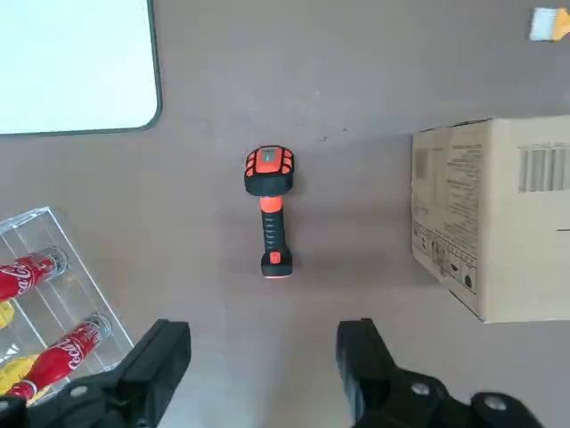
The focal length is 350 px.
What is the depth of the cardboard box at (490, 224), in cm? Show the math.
Physical size ≈ 19.8 cm
Edges: (490, 119), (490, 321)
Size in pixels = 321 - 119 = 202 px
Distance from the camera = focal length × physical size / size in pixels = 350 × 19.8 / 202 = 34.3 cm
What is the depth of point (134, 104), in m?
0.547
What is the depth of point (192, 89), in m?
0.539
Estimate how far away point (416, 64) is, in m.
0.520
